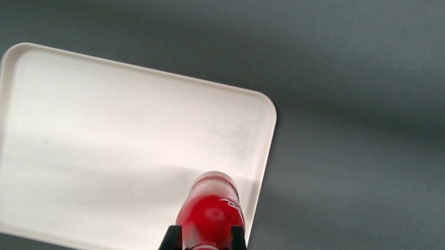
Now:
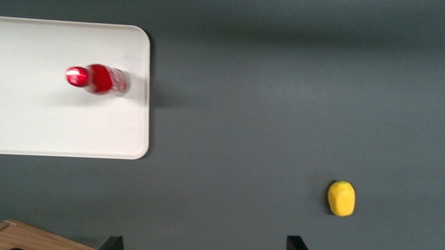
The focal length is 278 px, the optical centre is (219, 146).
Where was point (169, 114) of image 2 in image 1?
[280, 221]
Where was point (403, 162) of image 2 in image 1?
out of view
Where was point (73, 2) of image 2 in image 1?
[180, 48]
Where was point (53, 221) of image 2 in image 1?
out of view
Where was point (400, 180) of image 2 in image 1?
out of view
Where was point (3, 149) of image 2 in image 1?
[37, 231]
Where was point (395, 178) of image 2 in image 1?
out of view
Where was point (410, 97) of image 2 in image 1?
out of view
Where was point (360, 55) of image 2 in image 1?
out of view
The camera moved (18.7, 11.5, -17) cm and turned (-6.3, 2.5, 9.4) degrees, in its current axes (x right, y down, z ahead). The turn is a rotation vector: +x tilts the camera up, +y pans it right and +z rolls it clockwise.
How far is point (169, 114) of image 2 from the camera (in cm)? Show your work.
Match in image 1: (280, 221)
Lens distortion: small
With the camera's turn undone = (280, 221) rotated by (6.3, -2.5, -9.4) degrees = (275, 179)
Disparity in x = 275 - 169 = 106 px
Pixels from centre = 275 - 219 = 56 px
Depth = (focal length × move right - pixels from centre × move ahead) / disparity = (278 × 18.7 - 56 × (-17)) / 106 = (5198.6 - (-952)) / 106 = 6150.6 / 106 = 58.0 cm
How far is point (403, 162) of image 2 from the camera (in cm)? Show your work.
Match in image 1: out of view, so can't triangulate
Estimated depth ≈ 62.5 cm
